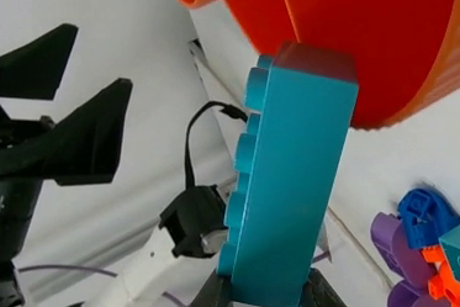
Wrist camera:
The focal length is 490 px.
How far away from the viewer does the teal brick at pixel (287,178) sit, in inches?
4.6
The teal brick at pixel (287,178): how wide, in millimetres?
24
